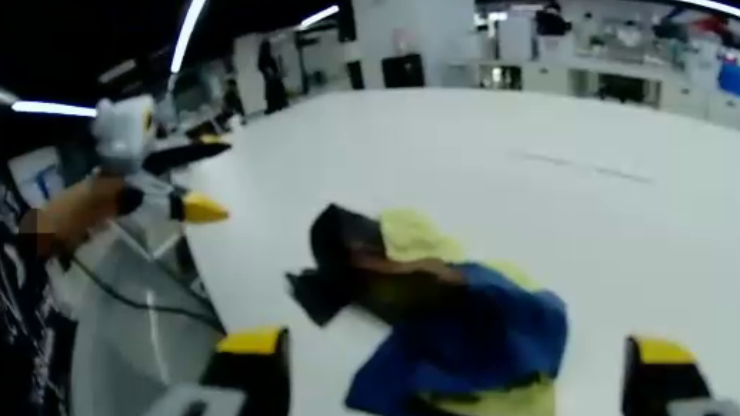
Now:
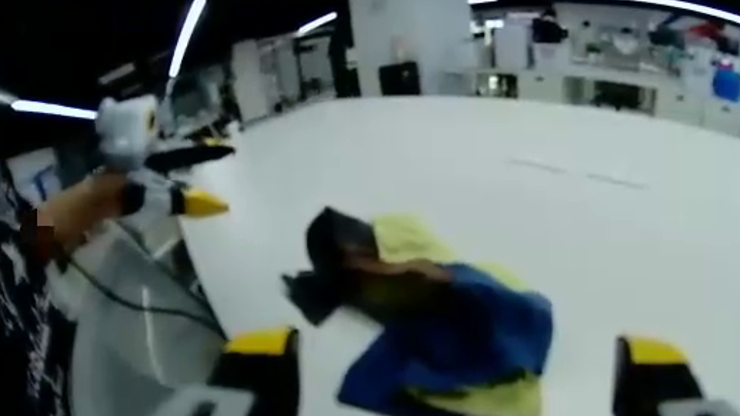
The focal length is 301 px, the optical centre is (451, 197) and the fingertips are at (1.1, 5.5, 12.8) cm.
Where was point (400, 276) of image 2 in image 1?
[409, 275]
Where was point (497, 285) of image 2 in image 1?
[509, 285]
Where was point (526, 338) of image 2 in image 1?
[540, 339]
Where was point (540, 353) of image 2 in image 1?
[555, 356]
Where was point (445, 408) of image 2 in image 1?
[457, 412]
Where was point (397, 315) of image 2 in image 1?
[406, 315]
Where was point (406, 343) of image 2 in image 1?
[415, 345]
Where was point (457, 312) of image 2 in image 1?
[470, 313]
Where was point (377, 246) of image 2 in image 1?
[385, 244]
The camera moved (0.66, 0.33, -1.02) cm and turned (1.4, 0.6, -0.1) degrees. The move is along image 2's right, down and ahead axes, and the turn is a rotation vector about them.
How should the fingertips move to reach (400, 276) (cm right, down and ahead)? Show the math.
In image 1: (409, 275)
Lens distortion: small
Corrected for the turn = (409, 275) rotated by (-1.4, -0.6, 0.1) degrees = (405, 283)
Disparity in y = 283 - 276 = 7 px, too small to triangulate
Depth by eye ≈ 24.7 cm
Right of the camera ≈ -4.3 cm
Down from the camera ≈ 6.7 cm
Offset = (right, down, depth) - fingertips = (-4.3, 6.7, 24.7) - (1.1, 5.5, 12.8) = (-5.4, 1.2, 11.9) cm
If I closed now, would that point be between the fingertips? no
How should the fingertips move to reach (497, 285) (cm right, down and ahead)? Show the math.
In image 1: (509, 285)
Lens distortion: too large to triangulate
Depth by eye ≈ 21.5 cm
Right of the camera ≈ 3.4 cm
Down from the camera ≈ 6.6 cm
Offset = (right, down, depth) - fingertips = (3.4, 6.6, 21.5) - (1.1, 5.5, 12.8) = (2.3, 1.1, 8.7) cm
If I closed now, would that point be between the fingertips? no
